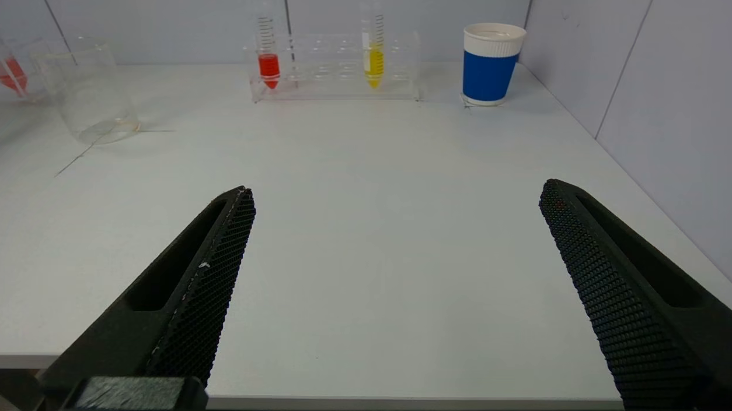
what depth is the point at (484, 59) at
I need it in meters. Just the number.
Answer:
0.476
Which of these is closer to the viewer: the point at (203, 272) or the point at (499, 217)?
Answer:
point at (203, 272)
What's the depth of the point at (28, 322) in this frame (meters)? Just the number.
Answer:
0.254
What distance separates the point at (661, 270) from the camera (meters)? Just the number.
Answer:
0.083
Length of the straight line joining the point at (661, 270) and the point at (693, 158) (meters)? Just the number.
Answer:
0.304
